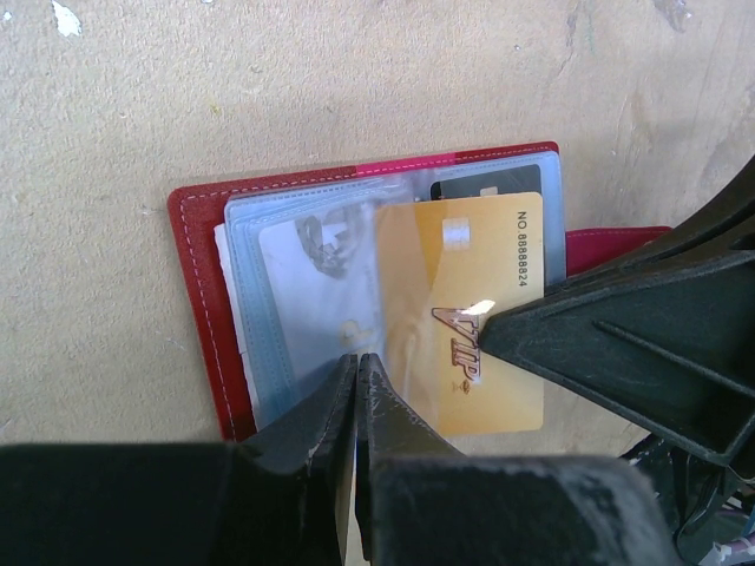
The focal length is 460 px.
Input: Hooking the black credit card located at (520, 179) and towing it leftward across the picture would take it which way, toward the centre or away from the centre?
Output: toward the centre
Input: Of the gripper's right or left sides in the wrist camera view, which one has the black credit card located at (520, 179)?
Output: right
